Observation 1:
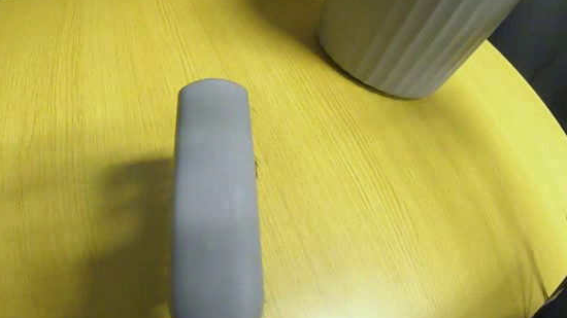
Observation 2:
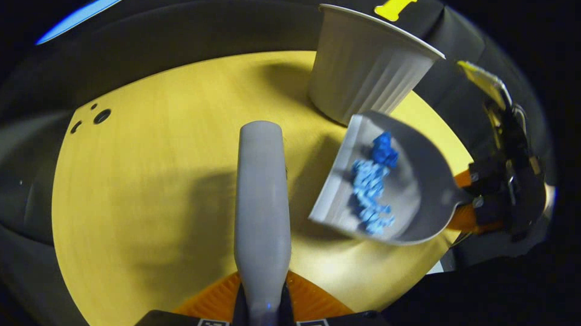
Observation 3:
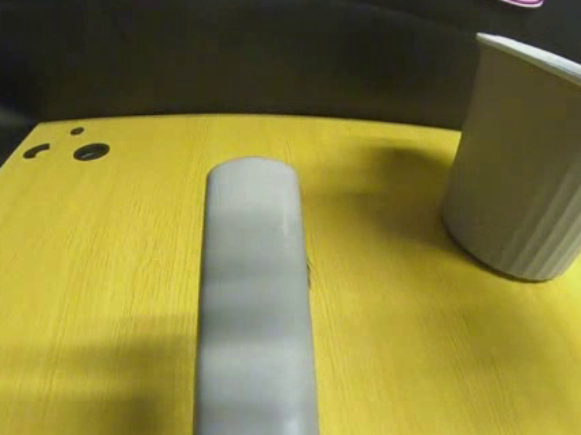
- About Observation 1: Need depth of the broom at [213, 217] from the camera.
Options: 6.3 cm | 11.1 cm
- 11.1 cm
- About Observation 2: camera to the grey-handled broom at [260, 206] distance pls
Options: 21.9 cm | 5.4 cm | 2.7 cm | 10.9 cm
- 10.9 cm
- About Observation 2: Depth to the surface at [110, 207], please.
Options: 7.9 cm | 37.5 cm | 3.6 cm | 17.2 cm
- 17.2 cm
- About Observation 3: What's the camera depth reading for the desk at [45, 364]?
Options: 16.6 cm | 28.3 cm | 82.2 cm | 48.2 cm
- 28.3 cm
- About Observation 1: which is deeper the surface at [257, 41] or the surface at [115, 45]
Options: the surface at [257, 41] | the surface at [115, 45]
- the surface at [257, 41]
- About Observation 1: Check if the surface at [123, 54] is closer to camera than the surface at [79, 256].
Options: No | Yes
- No
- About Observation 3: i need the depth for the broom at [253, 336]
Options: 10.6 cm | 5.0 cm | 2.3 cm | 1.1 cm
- 10.6 cm
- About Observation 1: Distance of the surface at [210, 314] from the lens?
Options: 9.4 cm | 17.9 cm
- 9.4 cm
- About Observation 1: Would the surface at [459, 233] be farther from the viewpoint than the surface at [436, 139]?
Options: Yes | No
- No
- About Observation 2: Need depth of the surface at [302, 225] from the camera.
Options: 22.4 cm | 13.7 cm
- 22.4 cm
